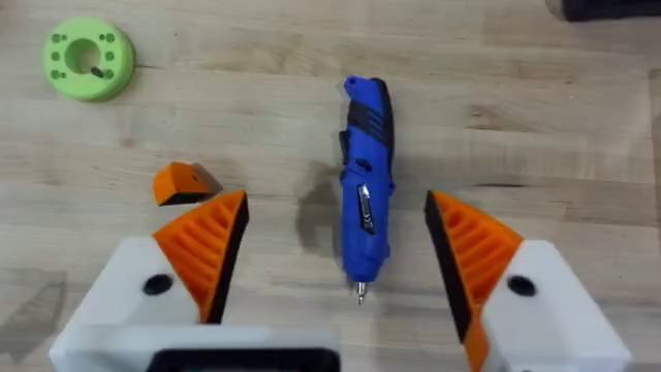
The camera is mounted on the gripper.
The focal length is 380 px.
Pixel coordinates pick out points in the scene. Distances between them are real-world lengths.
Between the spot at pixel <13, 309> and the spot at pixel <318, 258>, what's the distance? 33.6 cm
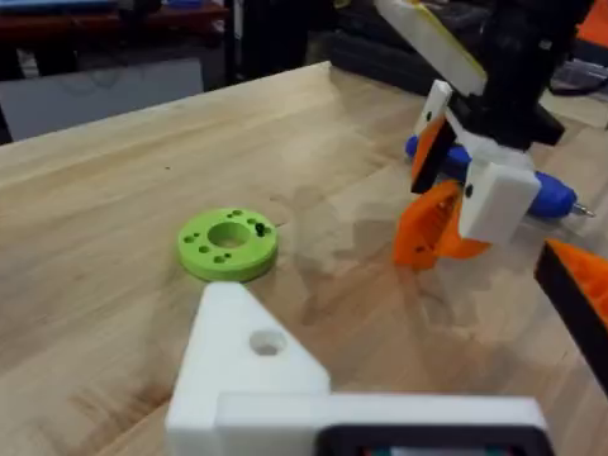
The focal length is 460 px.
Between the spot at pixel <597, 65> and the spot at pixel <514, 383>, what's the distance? 62.7 cm
